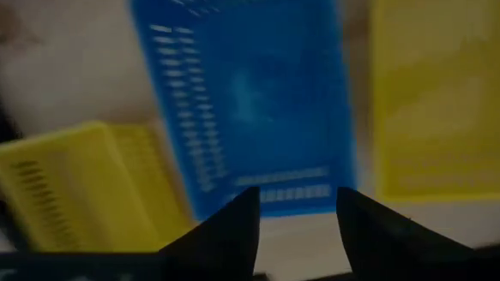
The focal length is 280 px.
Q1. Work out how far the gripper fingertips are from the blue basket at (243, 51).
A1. 13.8 centimetres from the fingertips.

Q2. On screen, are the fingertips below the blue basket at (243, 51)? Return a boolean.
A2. True.

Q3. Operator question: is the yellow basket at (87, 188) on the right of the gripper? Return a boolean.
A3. false

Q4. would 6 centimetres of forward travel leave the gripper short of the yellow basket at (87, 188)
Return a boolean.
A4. true

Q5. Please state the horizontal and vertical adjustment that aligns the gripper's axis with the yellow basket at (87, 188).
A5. Move the gripper 19.1 centimetres to the left and 6.7 centimetres down.

